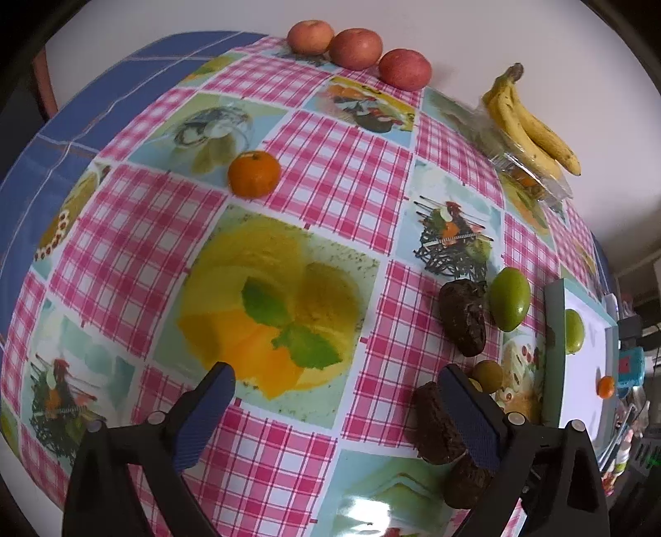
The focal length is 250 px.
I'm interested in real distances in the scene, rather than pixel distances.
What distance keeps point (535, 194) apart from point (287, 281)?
1.235ft

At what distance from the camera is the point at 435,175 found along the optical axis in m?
0.21

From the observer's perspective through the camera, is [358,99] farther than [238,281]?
Yes

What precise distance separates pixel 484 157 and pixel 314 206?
0.884 ft

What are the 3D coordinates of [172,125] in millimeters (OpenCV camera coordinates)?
(-153, -156, 165)

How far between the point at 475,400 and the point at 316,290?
0.11 metres

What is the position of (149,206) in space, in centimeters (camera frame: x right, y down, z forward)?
(-13.4, -6.1, 14.1)

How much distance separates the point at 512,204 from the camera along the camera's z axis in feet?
0.79

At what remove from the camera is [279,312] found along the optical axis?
146mm

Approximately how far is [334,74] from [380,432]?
0.39 metres

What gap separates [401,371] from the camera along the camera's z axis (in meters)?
0.15

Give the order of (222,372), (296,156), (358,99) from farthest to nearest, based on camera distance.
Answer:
1. (358,99)
2. (296,156)
3. (222,372)

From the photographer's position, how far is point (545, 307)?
21.5cm

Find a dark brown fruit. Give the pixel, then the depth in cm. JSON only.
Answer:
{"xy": [434, 421], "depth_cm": 12.7}

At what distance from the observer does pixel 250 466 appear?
0.11 metres

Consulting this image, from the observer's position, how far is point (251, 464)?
0.372 ft

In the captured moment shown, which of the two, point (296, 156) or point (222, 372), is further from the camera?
point (296, 156)

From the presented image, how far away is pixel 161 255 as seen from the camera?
5.31 inches
